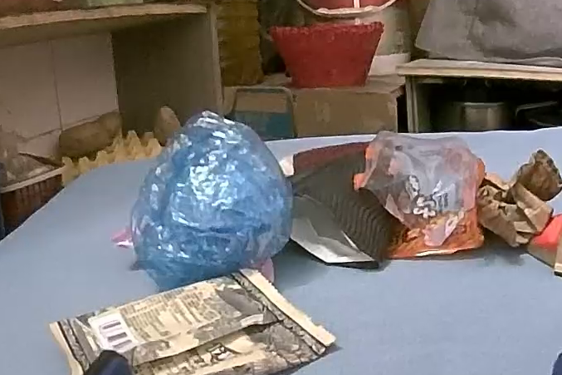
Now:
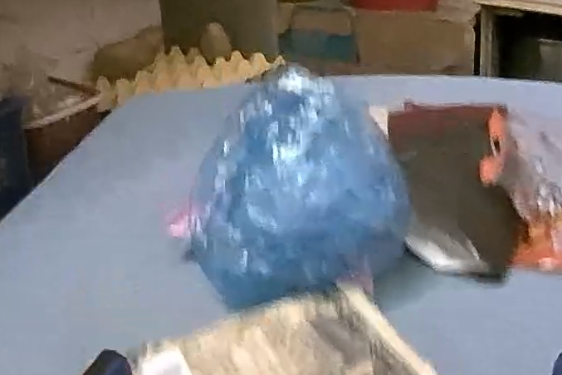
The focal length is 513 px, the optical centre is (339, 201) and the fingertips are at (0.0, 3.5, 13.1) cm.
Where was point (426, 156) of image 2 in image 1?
[313, 177]
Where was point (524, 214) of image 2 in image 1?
[399, 218]
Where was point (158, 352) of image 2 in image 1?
[104, 314]
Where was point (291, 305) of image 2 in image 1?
[206, 284]
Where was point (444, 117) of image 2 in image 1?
[336, 152]
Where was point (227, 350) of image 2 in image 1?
[155, 312]
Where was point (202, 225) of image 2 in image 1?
[140, 232]
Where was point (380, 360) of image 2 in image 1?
[269, 313]
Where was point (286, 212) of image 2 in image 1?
[201, 214]
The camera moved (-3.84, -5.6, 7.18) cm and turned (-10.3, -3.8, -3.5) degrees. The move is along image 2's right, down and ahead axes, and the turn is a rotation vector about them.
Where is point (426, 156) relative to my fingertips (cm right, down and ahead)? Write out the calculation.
Match in image 1: (313, 177)
Lens distortion: small
With the camera's turn undone = (313, 177) rotated by (10.3, 3.8, 3.5) degrees = (351, 82)
Disparity in x = 351 - 426 = -75 px
Pixels from centre = 351 - 339 = 12 px
Depth = (focal length · move right - pixels from centre · move ahead) / disparity = (513 · (-3.84) - 12 · 7.18) / (-75) = (-1969.92 - 86.16) / (-75) = -2056.08 / (-75) = 27.4 cm
Right of the camera = (x - centre x) · depth / focal length = (426 - 339) · 27.4 / 513 = 4.6 cm
Down from the camera = (y - centre y) · depth / focal length = (156 - 201) · 27.4 / 513 = -2.4 cm
Offset = (right, down, depth) - fingertips = (4.6, -2.4, 27.4) - (0.0, 3.5, 13.1) = (4.6, -5.9, 14.3) cm
Would the fingertips close on that exact spot? no
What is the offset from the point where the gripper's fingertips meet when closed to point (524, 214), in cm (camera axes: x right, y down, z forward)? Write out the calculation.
Match in image 1: (399, 218)
Lens distortion: too large to triangulate
Depth ≈ 26.2 cm
Right of the camera ≈ 9.9 cm
Down from the camera ≈ 0.7 cm
Offset = (right, down, depth) - fingertips = (9.9, 0.7, 26.2) - (0.0, 3.5, 13.1) = (9.9, -2.8, 13.1) cm
Would the fingertips close on that exact spot? no
